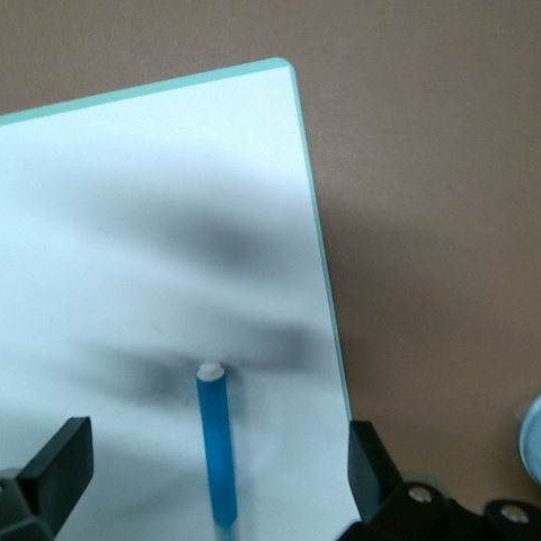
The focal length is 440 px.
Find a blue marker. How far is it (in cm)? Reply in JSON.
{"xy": [214, 451], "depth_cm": 24.4}
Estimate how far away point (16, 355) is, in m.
0.245
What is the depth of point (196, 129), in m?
0.223
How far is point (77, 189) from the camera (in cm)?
22.8
